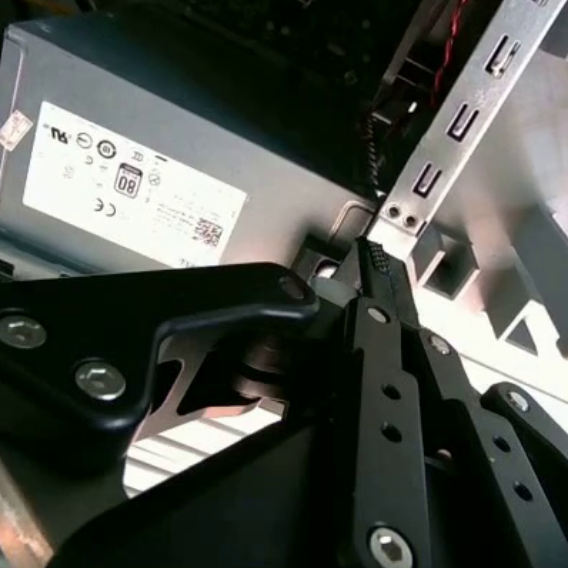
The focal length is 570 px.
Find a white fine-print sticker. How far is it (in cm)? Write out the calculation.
Position in the image: (102, 183)
Edge pixels: (32, 151), (227, 239)
Apparent span = √((227 - 32)² + (239 - 151)²) = 214 px
Physical span ≈ 7.7 cm
Depth = focal length · physical span / apparent span = 570 · 7.7 / 214 = 20.5 cm
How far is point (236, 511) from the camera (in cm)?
7.1
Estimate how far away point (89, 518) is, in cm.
7.0
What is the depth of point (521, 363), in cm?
44.1
